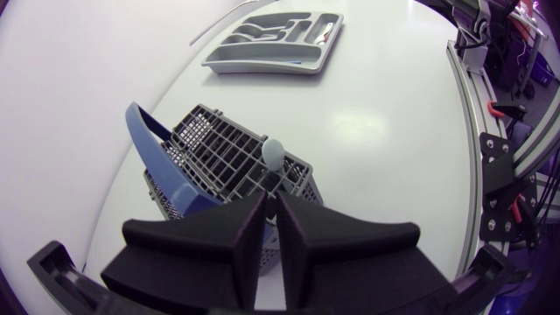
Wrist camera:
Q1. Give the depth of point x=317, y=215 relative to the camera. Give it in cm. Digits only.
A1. 6

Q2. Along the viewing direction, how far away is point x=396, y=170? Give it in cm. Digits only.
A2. 25

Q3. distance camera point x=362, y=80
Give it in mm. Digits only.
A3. 357

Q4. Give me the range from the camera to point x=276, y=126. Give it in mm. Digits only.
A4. 372

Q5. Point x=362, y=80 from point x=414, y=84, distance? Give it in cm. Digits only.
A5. 11

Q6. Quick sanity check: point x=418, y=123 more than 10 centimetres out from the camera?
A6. yep

